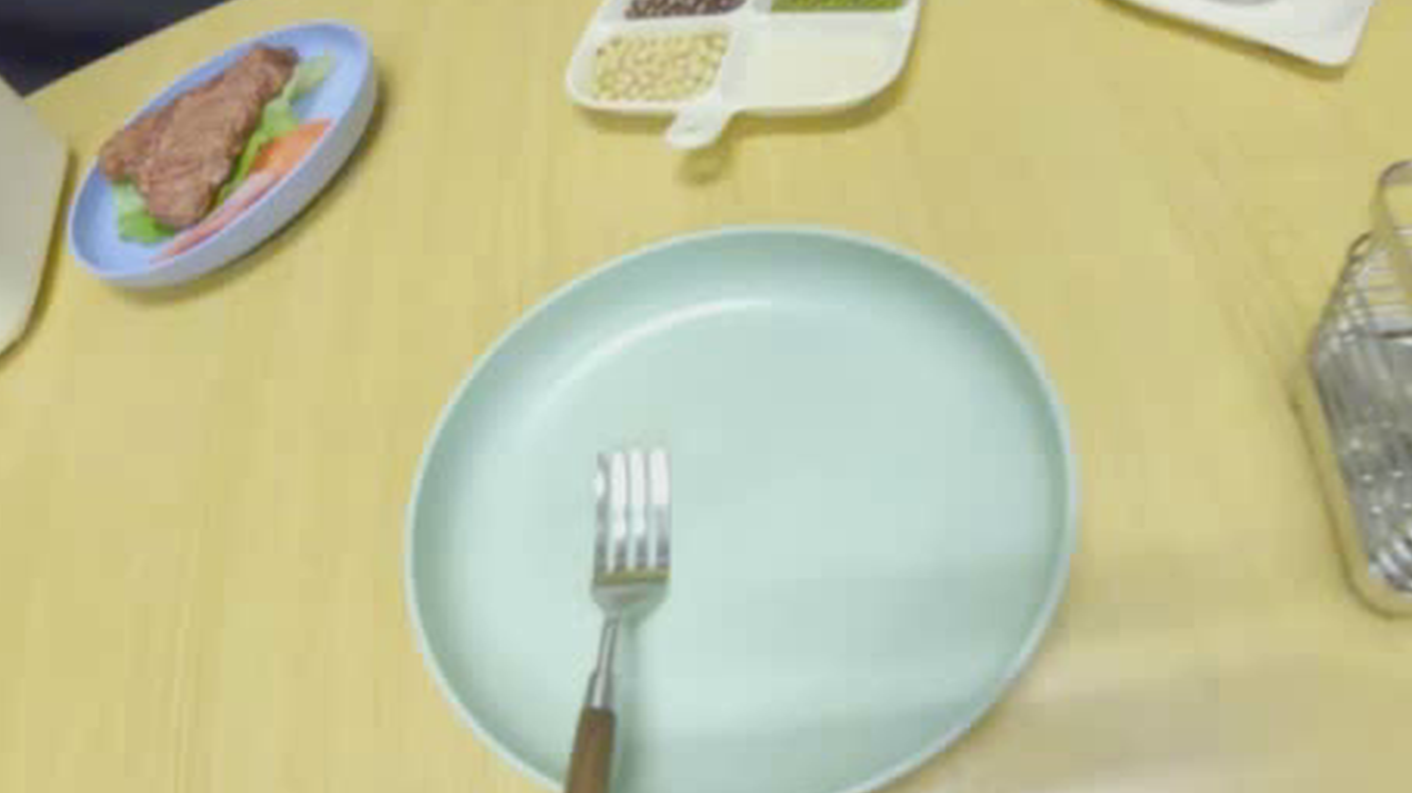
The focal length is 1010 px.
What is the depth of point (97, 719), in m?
0.322
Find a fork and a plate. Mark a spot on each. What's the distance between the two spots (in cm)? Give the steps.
Fork: at (601, 713), depth ~ 25.5 cm
Plate: at (859, 396), depth ~ 31.6 cm
Difference in the image plane ~ 12.5 cm
Depth difference = 31.6 - 25.5 = 6.1 cm
Straight-line distance = sqrt(difference in the image plane**2 + depth difference**2) = sqrt(12.5**2 + 6.1**2) = 13.9 cm
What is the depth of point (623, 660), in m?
0.290
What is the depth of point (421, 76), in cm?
50.5
